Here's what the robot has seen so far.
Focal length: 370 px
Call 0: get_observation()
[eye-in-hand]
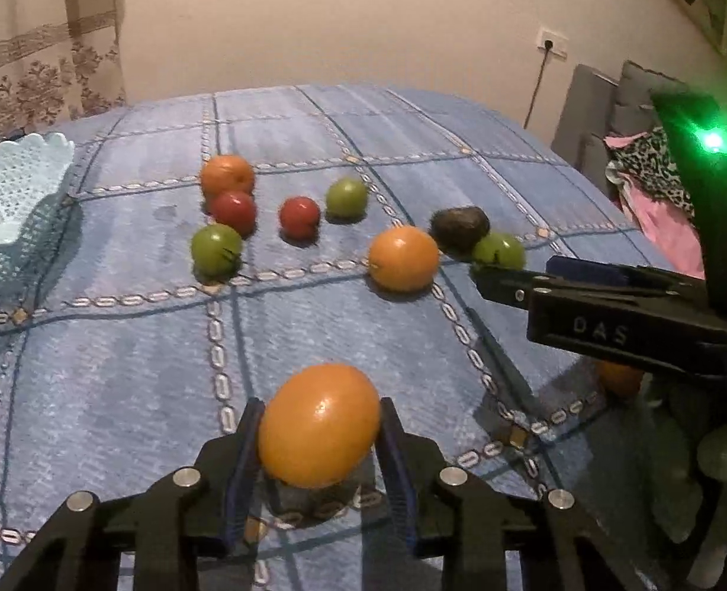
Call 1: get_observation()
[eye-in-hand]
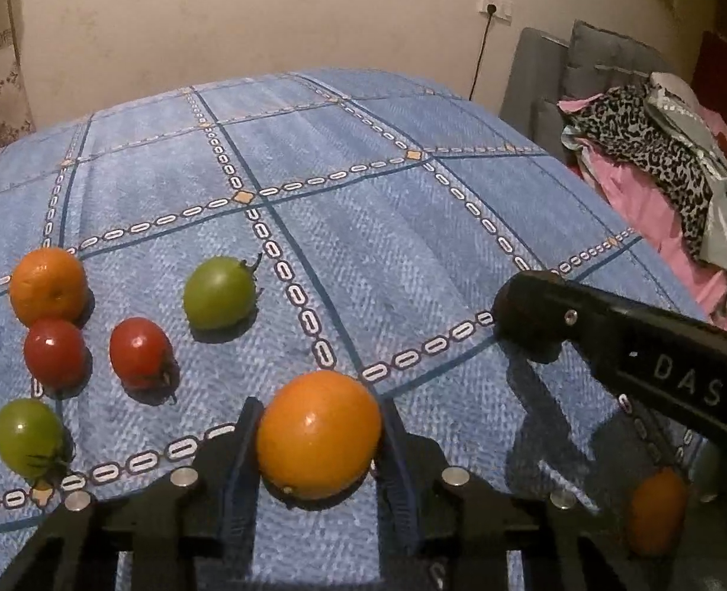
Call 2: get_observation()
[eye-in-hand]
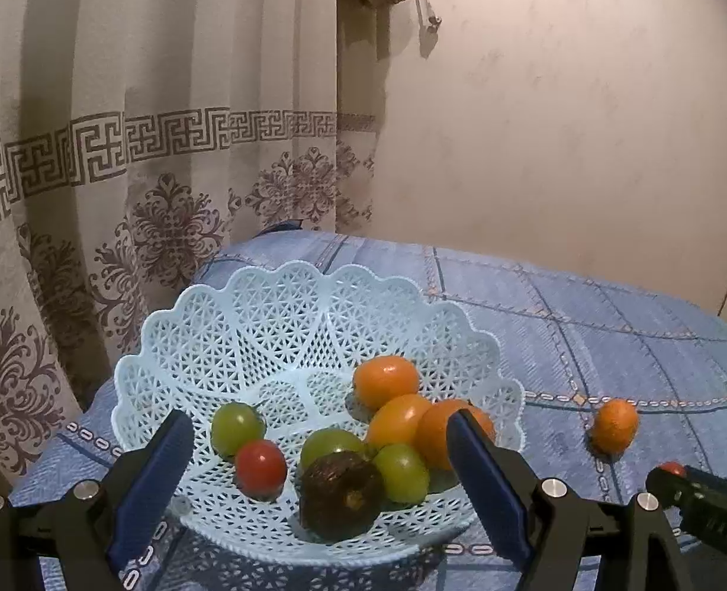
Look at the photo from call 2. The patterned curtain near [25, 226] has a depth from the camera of 193 mm.
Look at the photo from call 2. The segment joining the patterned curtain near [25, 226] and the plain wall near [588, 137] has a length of 1283 mm.
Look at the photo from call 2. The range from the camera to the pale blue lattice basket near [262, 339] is 252 mm.
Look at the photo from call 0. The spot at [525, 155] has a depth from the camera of 391 mm.
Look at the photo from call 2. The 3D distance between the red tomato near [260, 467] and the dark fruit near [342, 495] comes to 48 mm.
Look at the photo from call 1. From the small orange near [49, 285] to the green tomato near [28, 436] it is 65 mm.
